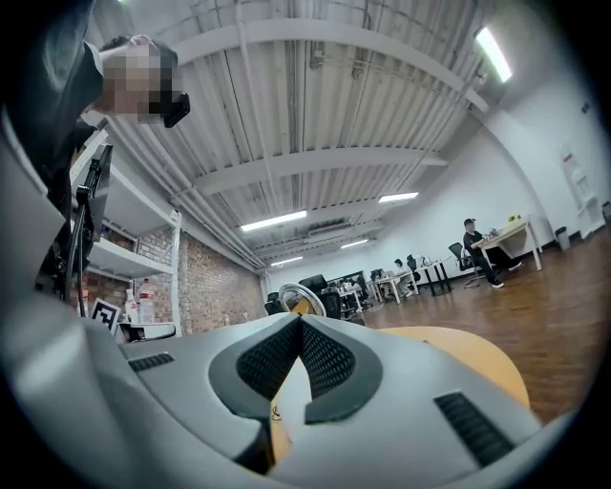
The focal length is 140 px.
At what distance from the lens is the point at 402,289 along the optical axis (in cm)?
370.6

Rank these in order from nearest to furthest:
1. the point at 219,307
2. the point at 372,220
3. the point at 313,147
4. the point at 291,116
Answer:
1. the point at 291,116
2. the point at 313,147
3. the point at 219,307
4. the point at 372,220

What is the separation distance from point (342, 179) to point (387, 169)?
1075mm

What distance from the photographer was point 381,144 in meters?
2.075

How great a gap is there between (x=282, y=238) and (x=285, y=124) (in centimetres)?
328.8

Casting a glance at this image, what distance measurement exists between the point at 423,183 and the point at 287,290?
4624 millimetres

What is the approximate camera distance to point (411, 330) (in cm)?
51.1

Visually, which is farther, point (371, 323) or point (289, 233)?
point (289, 233)

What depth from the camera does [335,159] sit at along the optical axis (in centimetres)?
196.8

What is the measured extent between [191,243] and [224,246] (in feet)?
4.104

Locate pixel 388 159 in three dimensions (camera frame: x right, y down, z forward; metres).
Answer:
(1.469, -1.448, 2.100)

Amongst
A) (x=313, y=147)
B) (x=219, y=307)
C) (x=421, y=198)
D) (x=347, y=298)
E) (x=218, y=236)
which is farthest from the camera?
(x=347, y=298)

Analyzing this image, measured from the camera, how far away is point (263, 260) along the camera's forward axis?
4.932 metres

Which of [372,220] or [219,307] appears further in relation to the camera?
[372,220]

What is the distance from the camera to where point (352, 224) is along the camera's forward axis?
15.479 ft

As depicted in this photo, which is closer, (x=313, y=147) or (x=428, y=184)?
(x=313, y=147)

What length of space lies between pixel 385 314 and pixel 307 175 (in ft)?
11.064

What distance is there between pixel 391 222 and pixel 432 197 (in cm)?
165.8

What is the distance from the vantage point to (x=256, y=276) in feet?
17.670

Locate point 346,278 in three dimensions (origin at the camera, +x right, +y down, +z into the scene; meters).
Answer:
(1.470, 1.217, 4.809)

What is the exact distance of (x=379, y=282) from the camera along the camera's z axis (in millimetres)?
4055

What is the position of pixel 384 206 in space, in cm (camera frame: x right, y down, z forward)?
(228.0, -103.1, 371.3)

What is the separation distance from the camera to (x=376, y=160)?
2071 millimetres
